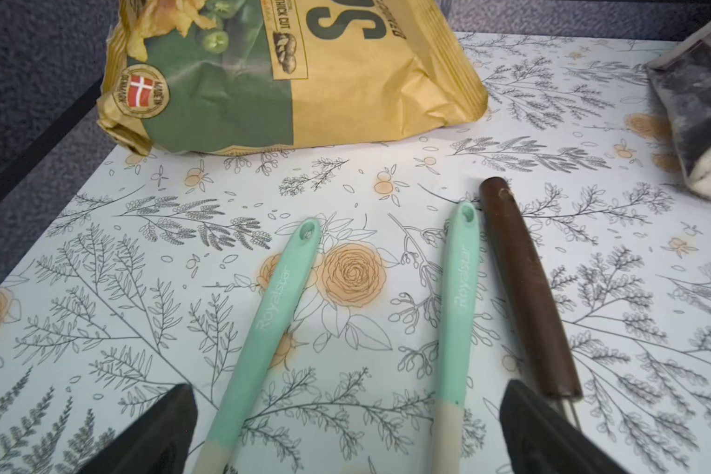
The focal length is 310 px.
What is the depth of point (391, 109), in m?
0.220
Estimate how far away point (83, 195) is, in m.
0.226
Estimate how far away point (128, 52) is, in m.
0.174
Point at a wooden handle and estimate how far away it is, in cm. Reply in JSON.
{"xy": [539, 322], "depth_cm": 14.4}
